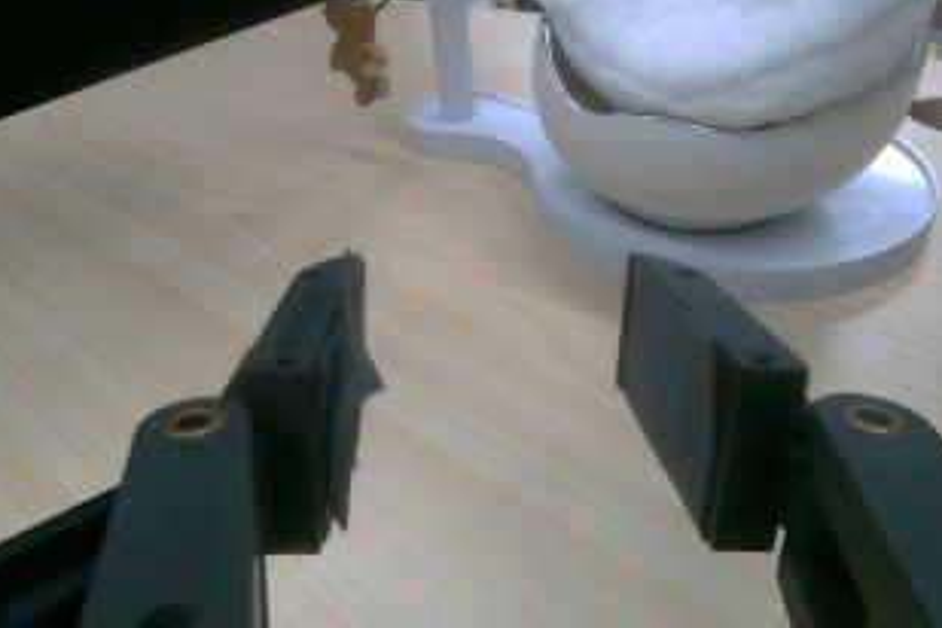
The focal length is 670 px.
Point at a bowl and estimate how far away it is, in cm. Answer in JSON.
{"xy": [720, 157], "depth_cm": 20.9}
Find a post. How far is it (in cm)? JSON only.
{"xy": [446, 1], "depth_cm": 33.5}
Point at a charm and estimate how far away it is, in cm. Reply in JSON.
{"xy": [355, 41], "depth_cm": 33.3}
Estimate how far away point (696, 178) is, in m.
0.218
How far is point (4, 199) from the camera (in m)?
0.381
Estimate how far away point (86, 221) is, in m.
0.348
